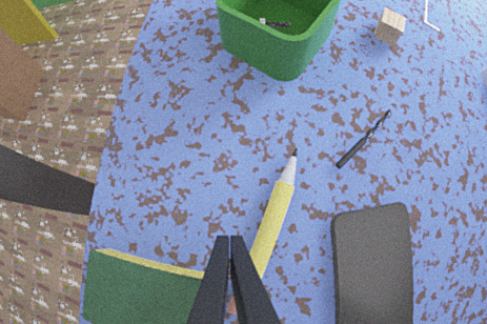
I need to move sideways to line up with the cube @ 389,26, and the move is 178 mm to the right.
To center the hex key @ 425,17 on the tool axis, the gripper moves 272 mm to the right and 224 mm up.
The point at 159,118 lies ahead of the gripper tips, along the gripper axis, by 91 mm.
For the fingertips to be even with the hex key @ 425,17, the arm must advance 120 mm.
